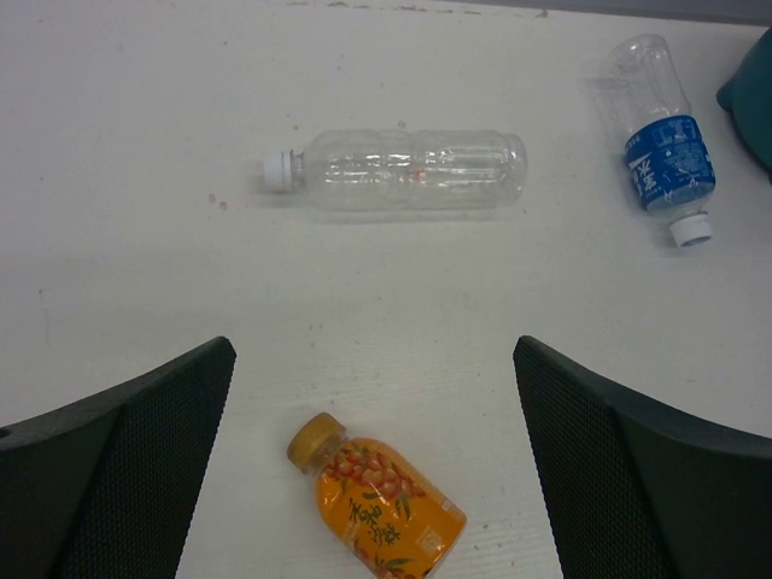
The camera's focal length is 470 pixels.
Only counting the approach direction, the orange bottle at (380, 507) is forward of the fingertip plane by 0.8cm.
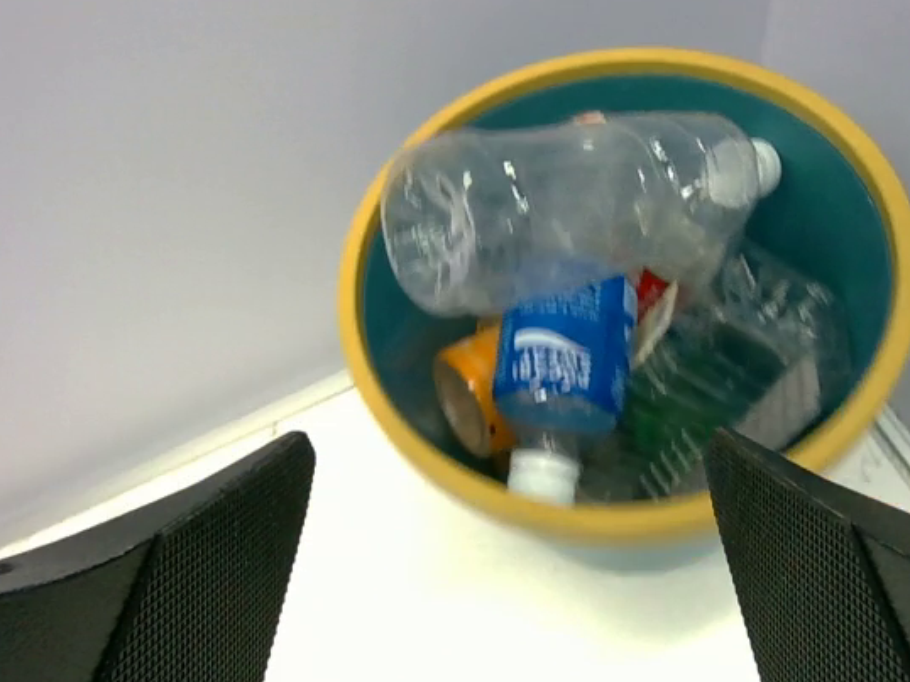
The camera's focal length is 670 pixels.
Only counting the approach direction, the plastic bottles at (586, 298) is forward of the fingertip plane by 13.3cm.
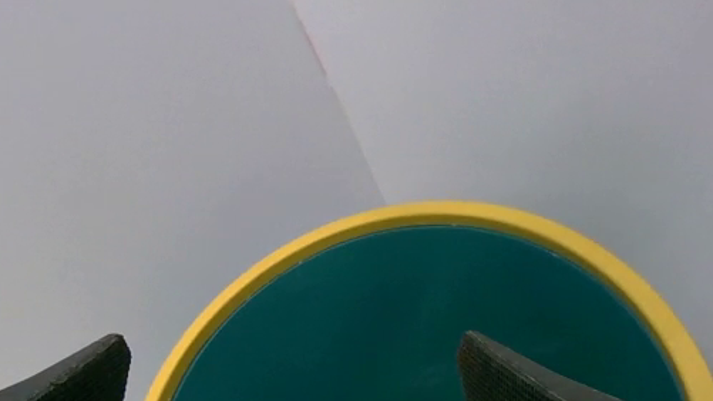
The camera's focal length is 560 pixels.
Only counting the approach direction, the bin at (258, 276) is forward of the fingertip plane by 12.4cm.
